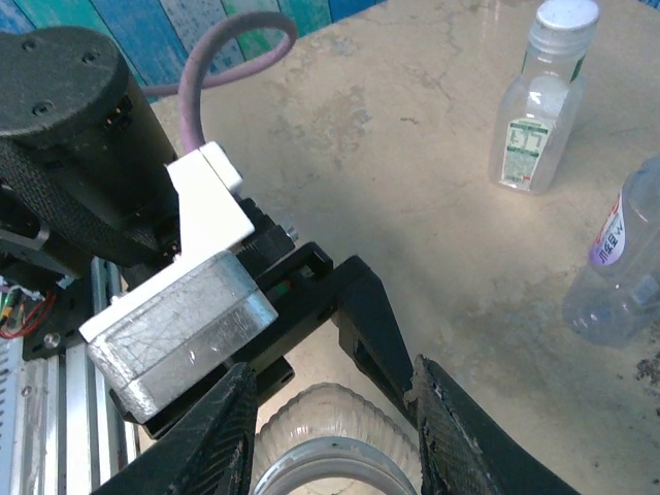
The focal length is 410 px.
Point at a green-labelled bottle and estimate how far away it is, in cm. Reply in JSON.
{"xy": [536, 114], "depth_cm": 31.6}
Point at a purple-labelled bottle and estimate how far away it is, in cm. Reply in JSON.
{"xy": [619, 268], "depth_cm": 22.5}
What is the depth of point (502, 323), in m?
0.329
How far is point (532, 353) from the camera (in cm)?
31.2
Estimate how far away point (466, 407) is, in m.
0.071
